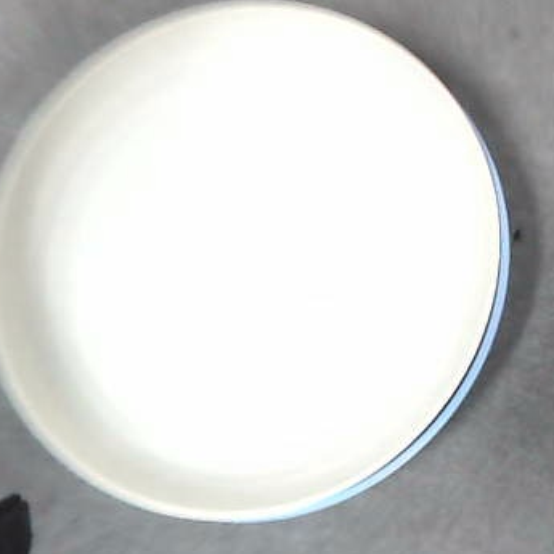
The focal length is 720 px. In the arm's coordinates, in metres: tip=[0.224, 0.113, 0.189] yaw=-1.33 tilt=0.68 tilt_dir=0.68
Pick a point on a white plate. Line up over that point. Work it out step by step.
White plate: pixel (244, 260)
Spot straight below the gripper: (435, 520)
Offset right in the picture ≈ -0.075 m
Offset up in the picture ≈ 0.106 m
Picture right, in the arm's axes = (cos(yaw), sin(yaw)) = (cos(-1.33), sin(-1.33)) = (0.238, -0.971)
Picture up, in the arm's axes = (-sin(yaw), cos(yaw)) = (0.971, 0.238)
Move = offset right × picture right + offset up × picture up = -0.075 × (0.238, -0.971) + 0.106 × (0.971, 0.238) = (0.085, 0.098) m
New position = tip + move = (0.224, 0.113) + (0.085, 0.098) = (0.309, 0.211) m
Length of the move = √(0.085² + 0.098²) = 0.130 m
Lined up before the move (within 0.02 m)? 0.130 ≥ 0.02, so no
